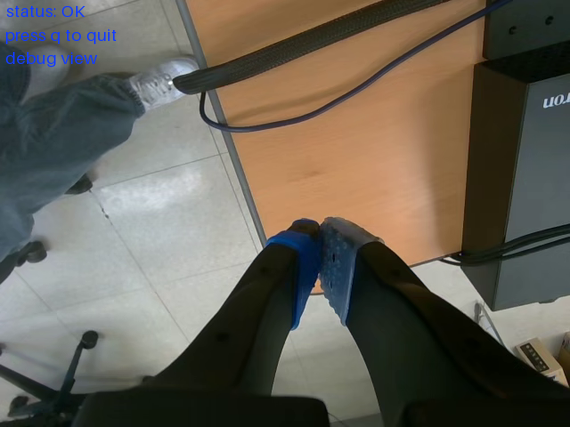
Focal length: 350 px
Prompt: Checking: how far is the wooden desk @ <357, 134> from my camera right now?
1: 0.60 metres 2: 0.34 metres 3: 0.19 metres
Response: 2

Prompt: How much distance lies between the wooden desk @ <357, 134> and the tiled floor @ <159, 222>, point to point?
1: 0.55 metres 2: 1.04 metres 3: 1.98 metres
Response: 2

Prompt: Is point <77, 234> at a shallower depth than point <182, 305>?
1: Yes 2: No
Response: 1

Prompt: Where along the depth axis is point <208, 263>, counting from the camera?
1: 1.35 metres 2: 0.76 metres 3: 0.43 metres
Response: 1

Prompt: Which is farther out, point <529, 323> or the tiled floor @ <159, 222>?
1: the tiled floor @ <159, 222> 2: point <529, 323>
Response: 2

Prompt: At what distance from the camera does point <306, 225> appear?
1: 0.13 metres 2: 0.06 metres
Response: 1

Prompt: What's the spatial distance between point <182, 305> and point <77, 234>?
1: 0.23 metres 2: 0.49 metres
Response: 2

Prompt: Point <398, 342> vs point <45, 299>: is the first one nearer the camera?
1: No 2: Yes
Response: 2

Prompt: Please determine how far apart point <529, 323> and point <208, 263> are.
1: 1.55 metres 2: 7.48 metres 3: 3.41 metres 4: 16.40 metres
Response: 1

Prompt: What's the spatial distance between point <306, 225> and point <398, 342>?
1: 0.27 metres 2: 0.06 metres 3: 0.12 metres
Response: 2

